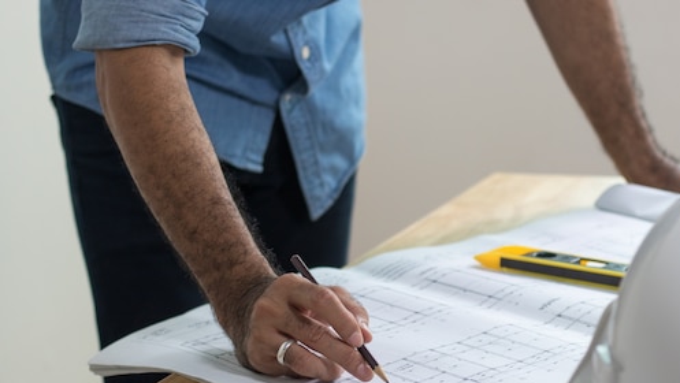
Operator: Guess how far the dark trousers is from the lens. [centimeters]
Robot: 238 cm
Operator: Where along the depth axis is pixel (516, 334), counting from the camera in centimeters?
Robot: 190 cm
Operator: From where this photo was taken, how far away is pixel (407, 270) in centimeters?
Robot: 213 cm
